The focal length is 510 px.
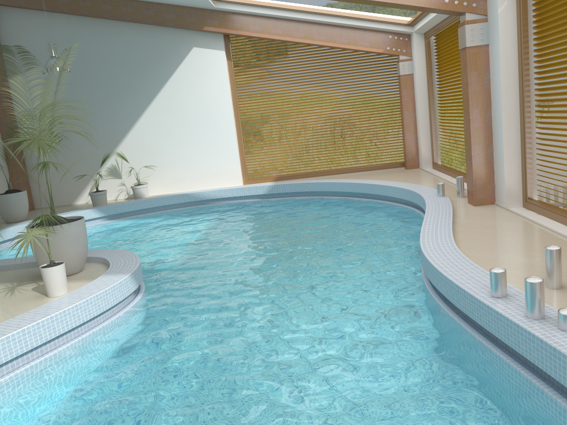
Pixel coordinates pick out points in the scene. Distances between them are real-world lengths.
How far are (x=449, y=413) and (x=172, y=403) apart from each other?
1.79 m

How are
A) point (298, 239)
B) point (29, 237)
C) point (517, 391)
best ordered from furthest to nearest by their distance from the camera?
point (298, 239) > point (29, 237) > point (517, 391)

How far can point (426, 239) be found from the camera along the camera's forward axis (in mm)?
5596

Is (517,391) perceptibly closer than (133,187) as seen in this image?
Yes

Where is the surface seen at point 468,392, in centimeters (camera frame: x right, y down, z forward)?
(115, 113, 321)

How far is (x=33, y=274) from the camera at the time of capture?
6414 mm

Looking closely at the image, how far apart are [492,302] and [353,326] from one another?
3.87 feet

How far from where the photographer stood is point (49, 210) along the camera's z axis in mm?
12496

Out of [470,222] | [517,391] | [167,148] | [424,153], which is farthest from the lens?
[167,148]

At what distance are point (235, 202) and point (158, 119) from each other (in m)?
2.87

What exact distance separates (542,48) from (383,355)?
472cm

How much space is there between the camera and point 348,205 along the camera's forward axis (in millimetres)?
9951

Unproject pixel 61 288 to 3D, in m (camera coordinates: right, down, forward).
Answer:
(-2.33, 0.80, 5.36)

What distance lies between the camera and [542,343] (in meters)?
3.09

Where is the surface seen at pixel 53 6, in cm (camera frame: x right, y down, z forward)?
(-534, -479, 1188)

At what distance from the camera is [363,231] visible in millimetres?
7715

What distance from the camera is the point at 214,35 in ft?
39.9

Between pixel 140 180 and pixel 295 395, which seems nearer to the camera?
pixel 295 395

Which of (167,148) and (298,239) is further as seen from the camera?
(167,148)

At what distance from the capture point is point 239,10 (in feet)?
37.5

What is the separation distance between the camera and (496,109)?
688 centimetres

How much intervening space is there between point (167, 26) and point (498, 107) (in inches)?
321

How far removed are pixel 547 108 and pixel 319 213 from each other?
9017 mm
